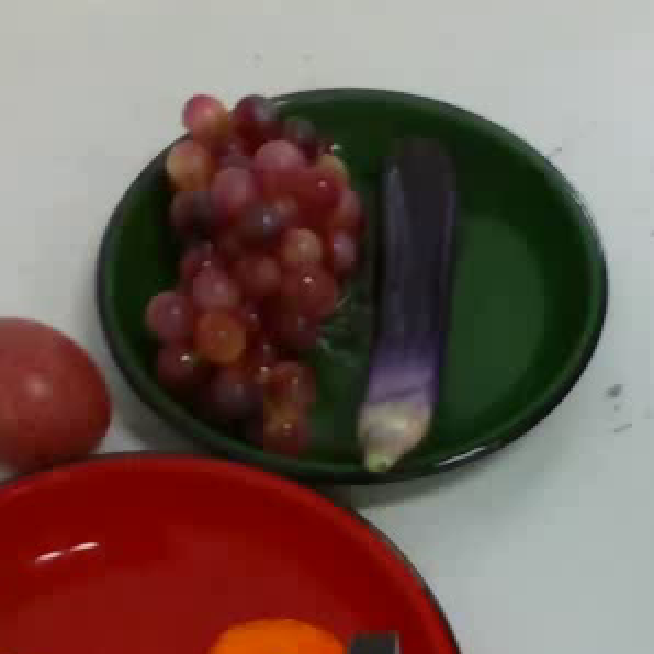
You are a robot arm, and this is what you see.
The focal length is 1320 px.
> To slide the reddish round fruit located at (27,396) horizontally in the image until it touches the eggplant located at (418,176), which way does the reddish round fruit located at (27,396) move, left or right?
Right
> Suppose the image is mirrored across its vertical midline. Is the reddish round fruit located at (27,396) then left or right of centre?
Right
